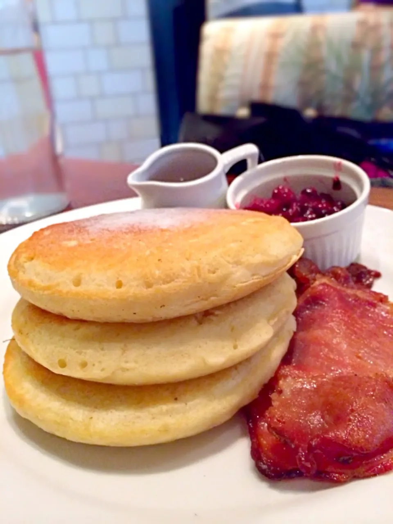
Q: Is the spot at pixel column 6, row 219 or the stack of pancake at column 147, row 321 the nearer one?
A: The stack of pancake at column 147, row 321
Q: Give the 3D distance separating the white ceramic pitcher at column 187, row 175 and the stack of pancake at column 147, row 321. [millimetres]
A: 156 mm
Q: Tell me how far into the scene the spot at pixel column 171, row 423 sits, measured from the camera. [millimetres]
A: 303 mm
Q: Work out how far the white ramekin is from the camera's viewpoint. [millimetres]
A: 429 mm
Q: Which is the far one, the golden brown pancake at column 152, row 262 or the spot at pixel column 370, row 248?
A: The spot at pixel column 370, row 248
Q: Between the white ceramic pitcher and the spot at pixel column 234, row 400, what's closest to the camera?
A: The spot at pixel column 234, row 400
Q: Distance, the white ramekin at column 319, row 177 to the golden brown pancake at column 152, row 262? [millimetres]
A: 156 mm
